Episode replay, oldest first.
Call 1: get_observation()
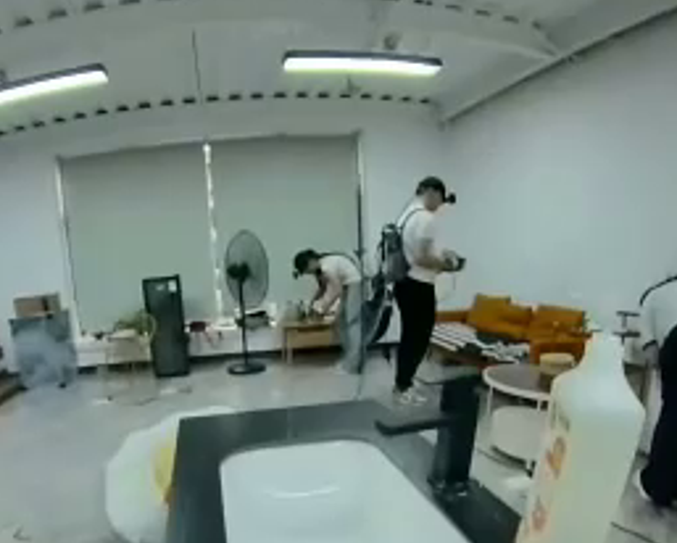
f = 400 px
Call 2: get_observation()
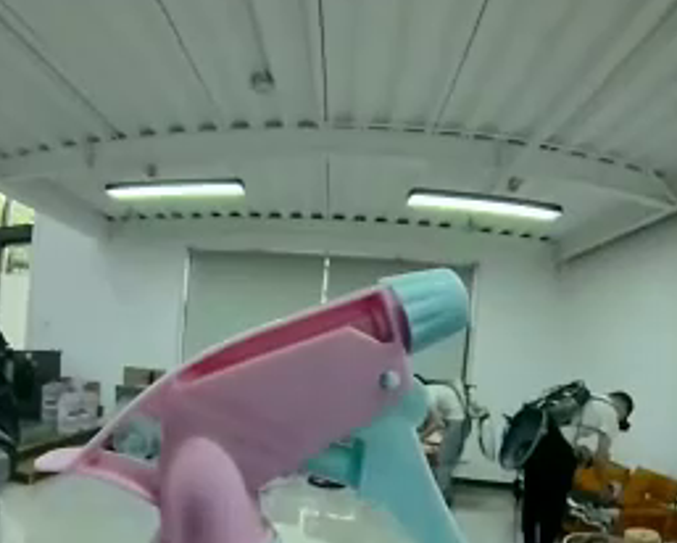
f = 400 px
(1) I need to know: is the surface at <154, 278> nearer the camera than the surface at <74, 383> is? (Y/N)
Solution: N.
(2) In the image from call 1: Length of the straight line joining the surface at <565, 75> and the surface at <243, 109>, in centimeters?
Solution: 305
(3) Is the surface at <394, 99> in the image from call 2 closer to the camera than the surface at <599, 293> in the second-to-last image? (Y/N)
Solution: Y.
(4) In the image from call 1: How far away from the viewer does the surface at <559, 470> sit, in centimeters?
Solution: 34
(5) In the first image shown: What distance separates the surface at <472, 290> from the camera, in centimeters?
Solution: 456
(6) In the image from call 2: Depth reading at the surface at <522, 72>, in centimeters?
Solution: 217
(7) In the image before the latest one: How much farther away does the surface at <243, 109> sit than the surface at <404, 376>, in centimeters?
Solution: 127
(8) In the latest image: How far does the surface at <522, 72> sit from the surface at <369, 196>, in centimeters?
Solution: 206
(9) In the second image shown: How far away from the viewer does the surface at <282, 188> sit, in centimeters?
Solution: 396
